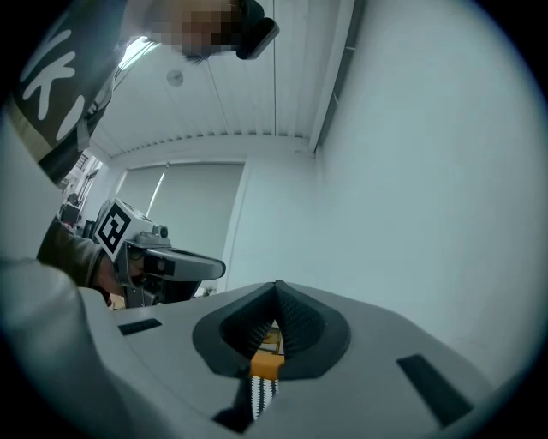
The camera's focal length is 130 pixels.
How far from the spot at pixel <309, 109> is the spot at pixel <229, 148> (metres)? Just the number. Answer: 1.36
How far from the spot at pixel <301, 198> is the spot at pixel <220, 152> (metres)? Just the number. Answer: 1.56
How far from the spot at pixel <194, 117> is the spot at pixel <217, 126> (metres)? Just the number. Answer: 0.40
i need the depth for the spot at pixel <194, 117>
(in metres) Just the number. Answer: 1.51
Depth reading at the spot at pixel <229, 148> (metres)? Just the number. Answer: 1.95
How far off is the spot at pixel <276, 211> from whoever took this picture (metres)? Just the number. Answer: 1.62
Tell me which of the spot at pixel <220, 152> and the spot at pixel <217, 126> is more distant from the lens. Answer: spot at pixel <220, 152>
